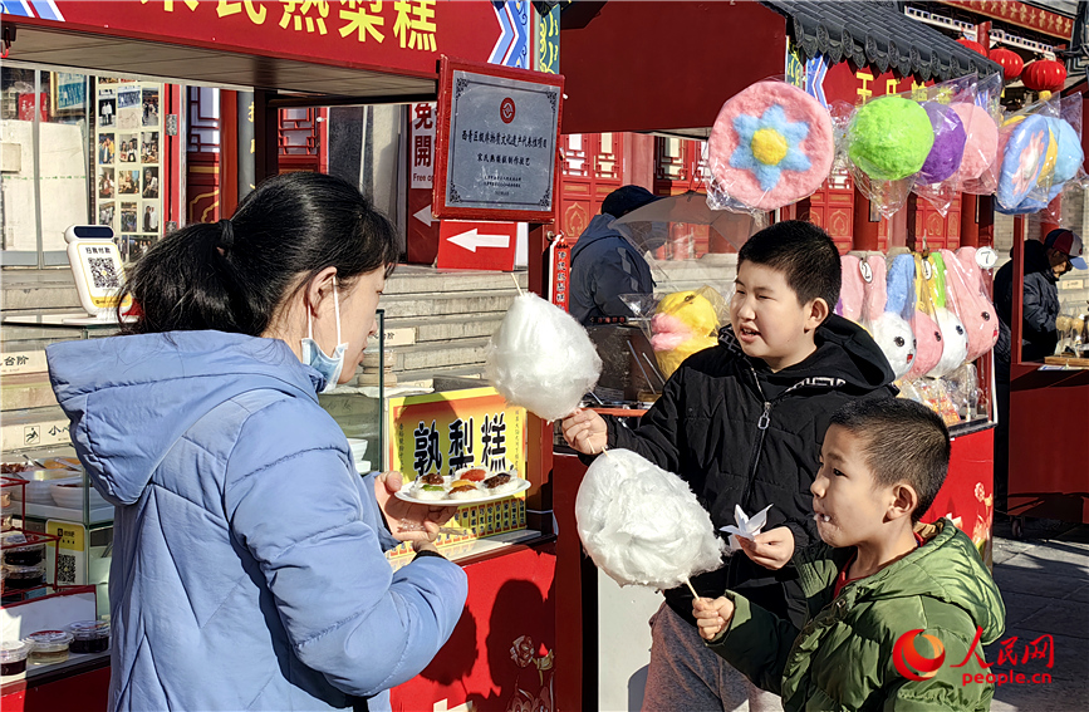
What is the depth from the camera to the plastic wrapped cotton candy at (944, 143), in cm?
443.8
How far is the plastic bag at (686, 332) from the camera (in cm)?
421.9
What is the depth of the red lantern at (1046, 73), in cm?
701.2
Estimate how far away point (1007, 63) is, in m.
7.79
